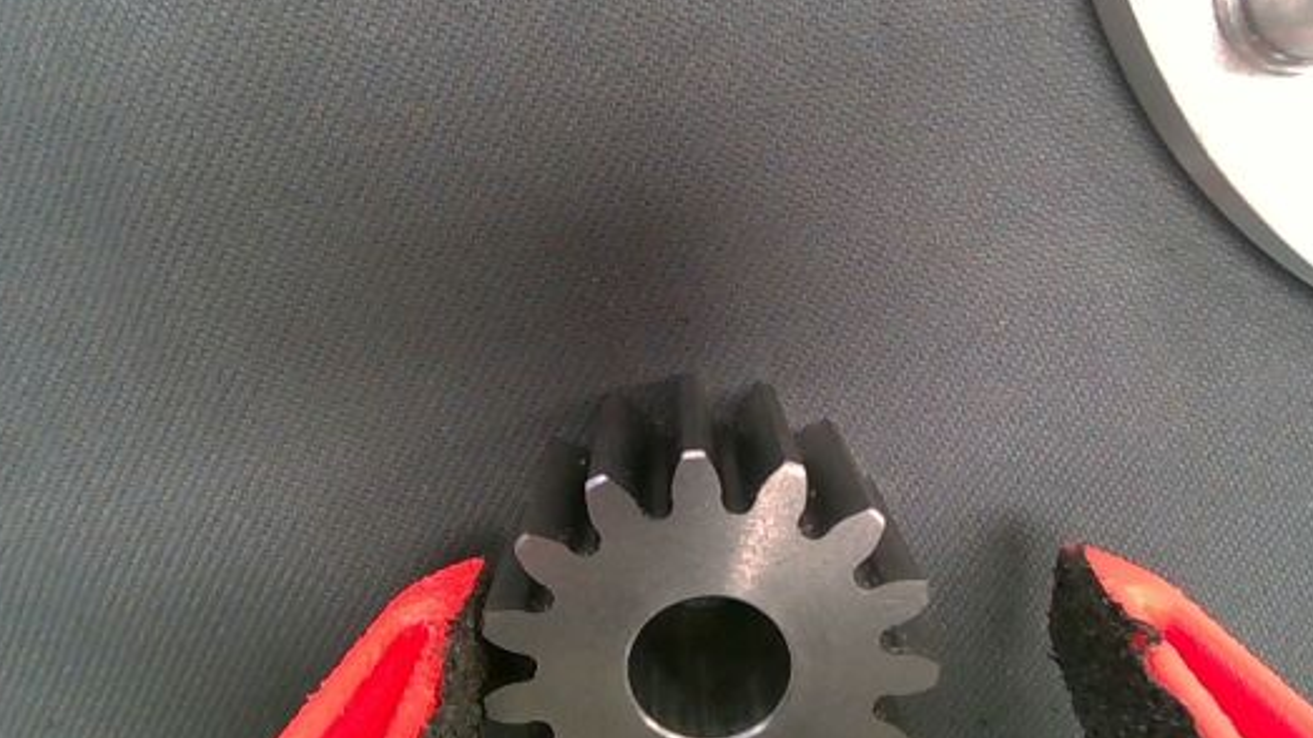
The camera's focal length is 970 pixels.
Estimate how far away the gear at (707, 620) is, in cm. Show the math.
Actual size ≈ 3.8 cm
Edge pixels: (512, 553), (913, 692)
Size in the image = √((913 − 512)² + (692 − 553)²) = 424 px
Distance from the camera = focal length × actual size ÷ size in the image = 970 × 3.8 ÷ 424 = 8.7 cm
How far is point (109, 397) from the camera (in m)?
0.101
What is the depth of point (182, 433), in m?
0.102
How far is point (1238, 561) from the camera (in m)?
0.112
